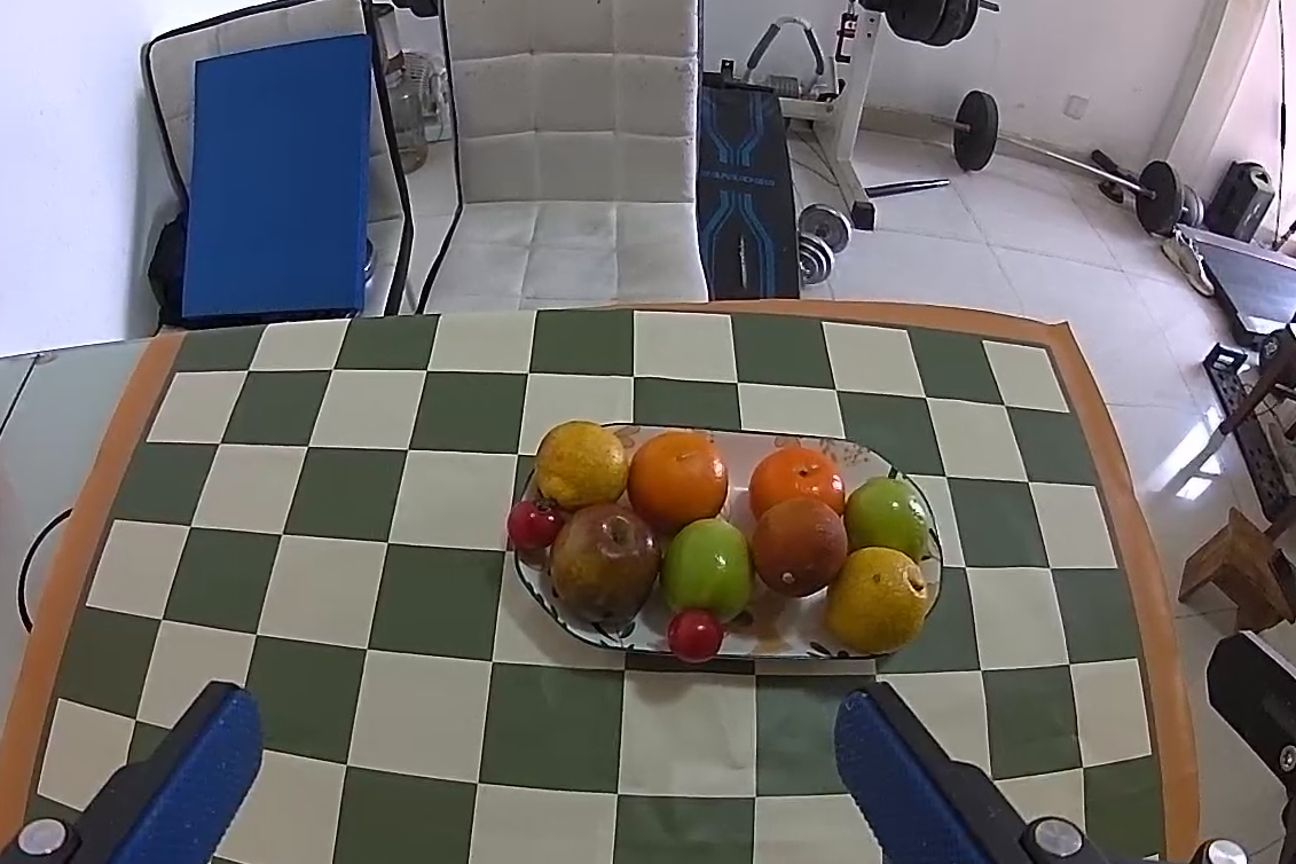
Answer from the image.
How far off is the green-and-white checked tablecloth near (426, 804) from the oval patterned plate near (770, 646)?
approximately 22.2 centimetres
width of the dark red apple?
approximately 6.2 centimetres
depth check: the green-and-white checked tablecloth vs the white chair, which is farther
the white chair
